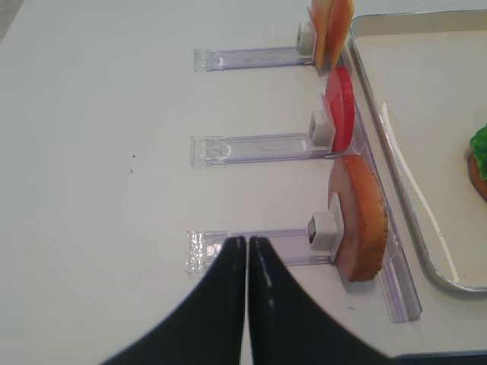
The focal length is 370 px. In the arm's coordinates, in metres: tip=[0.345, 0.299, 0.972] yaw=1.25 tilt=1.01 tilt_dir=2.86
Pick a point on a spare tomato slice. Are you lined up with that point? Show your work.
Spare tomato slice: at (340, 114)
Spot straight below the gripper: (263, 362)
Gap right in the picture ≈ 0.083 m
Gap up in the picture ≈ 0.198 m
Picture right, in the arm's axes = (cos(yaw), sin(yaw)) = (cos(1.25), sin(1.25)) = (0.315, 0.949)
Picture up, in the arm's axes = (-sin(yaw), cos(yaw)) = (-0.949, 0.315)
Move = gap right * picture right + gap up * picture up = 0.083 * (0.315, 0.949) + 0.198 * (-0.949, 0.315) = (-0.162, 0.141) m
Goal = tip + move = (0.345, 0.299) + (-0.162, 0.141) = (0.183, 0.440) m
Length of the move = sqrt((-0.162)^2 + 0.141^2) = 0.215 m
Lined up (within 0.02 m)? 0.215 >= 0.02, so no
